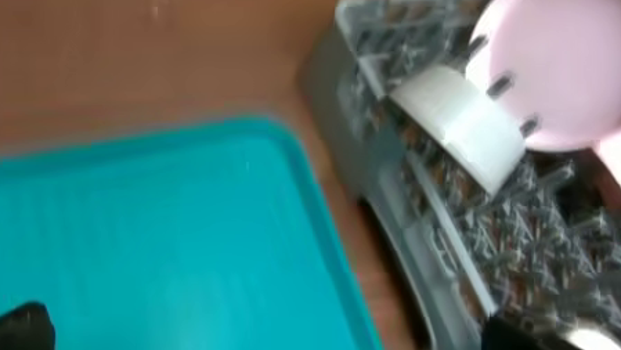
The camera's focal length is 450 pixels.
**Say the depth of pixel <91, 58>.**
About 16.6 inches.

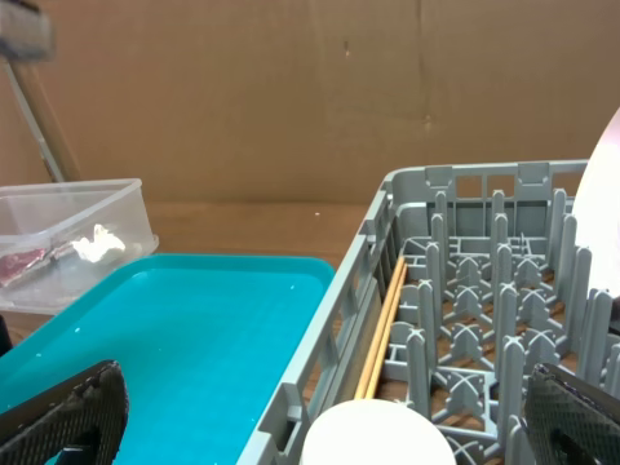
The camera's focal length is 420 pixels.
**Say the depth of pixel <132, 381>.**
About 14.9 inches.

